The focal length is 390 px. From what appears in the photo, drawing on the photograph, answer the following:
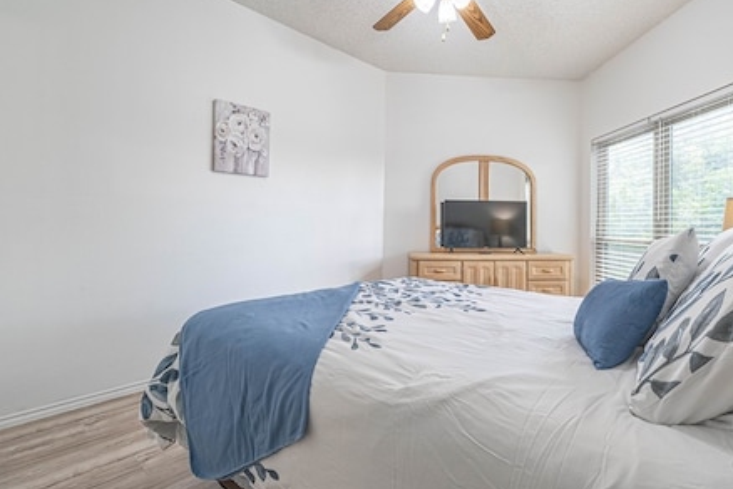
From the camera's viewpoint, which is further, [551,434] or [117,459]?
[117,459]

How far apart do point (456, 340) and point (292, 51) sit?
9.79 ft

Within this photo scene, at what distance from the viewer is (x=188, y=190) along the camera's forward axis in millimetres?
2892

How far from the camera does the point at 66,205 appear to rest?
2.45 meters

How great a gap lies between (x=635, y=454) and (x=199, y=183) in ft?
9.57

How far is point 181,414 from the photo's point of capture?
4.91 ft

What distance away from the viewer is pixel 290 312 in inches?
61.4

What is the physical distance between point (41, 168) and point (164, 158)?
1.96ft

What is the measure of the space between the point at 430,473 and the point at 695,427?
20.4 inches

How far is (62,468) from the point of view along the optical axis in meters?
1.92

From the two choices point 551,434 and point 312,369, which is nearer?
point 551,434

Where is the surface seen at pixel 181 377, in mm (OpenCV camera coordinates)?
(-615, 461, 1498)

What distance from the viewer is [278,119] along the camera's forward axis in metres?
3.31

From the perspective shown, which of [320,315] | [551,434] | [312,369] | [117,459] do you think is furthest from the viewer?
[117,459]

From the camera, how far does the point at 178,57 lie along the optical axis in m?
2.81

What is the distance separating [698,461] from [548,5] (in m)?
2.99

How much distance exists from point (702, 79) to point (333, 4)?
2.62 m

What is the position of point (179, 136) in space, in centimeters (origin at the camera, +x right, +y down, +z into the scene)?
(-118, -72, 283)

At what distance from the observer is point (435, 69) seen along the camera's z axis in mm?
3878

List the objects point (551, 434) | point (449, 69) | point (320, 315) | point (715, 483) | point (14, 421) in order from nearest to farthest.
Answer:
point (715, 483), point (551, 434), point (320, 315), point (14, 421), point (449, 69)

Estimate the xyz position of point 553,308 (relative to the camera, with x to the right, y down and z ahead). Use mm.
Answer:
(836, 283, 1613)

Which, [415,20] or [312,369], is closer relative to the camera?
[312,369]

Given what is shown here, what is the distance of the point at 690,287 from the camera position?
3.14 ft
